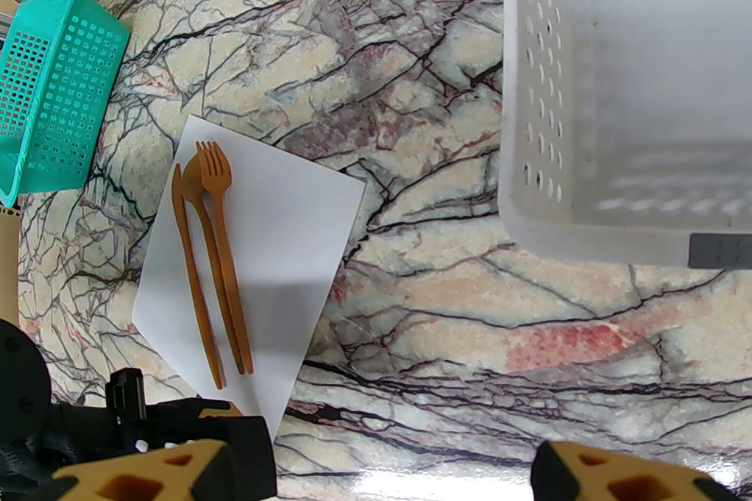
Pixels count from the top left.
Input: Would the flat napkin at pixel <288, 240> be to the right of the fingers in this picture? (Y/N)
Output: N.
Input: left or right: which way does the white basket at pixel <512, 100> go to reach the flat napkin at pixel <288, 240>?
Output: Left.
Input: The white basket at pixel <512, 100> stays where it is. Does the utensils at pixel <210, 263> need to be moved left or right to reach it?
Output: Right.
